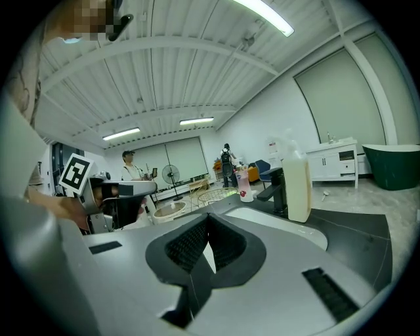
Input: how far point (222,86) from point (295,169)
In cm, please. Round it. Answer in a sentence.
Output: The distance from point (222,86) to point (295,169) is 294 cm.
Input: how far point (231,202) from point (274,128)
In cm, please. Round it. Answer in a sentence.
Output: The distance from point (231,202) to point (274,128) is 294 cm.
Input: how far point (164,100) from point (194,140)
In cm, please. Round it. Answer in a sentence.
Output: The distance from point (164,100) to point (194,140) is 290 cm.
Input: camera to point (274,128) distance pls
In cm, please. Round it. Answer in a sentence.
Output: Seen from the camera, point (274,128) lies at a depth of 253 cm.
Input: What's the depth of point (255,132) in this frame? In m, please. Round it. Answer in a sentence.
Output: The distance between the lens and point (255,132) is 3.20 m.
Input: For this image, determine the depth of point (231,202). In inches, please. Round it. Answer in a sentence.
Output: The z-distance from the camera to point (231,202) is 23 in.
